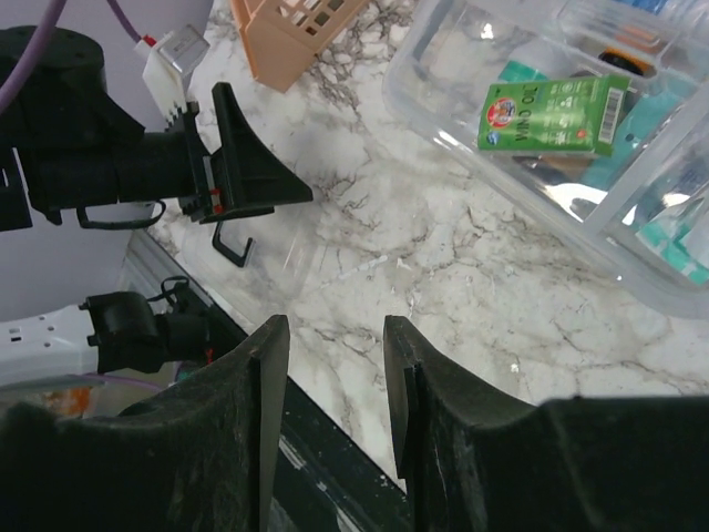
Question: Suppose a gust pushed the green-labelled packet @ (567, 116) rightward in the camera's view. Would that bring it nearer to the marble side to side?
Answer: No

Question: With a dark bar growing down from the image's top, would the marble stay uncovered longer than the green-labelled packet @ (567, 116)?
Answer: Yes

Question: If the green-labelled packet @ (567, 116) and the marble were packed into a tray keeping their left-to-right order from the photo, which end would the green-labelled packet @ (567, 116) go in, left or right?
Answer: Right

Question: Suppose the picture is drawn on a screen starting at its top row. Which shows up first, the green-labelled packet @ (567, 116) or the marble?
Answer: The green-labelled packet

